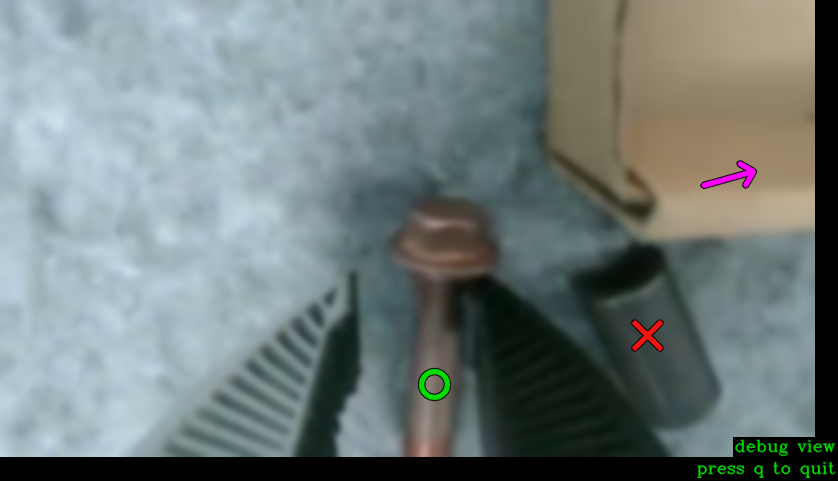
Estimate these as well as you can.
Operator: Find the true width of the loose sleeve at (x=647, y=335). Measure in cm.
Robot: 1.7
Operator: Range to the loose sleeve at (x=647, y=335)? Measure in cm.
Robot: 12.3
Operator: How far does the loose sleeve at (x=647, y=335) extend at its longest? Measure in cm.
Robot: 3.5
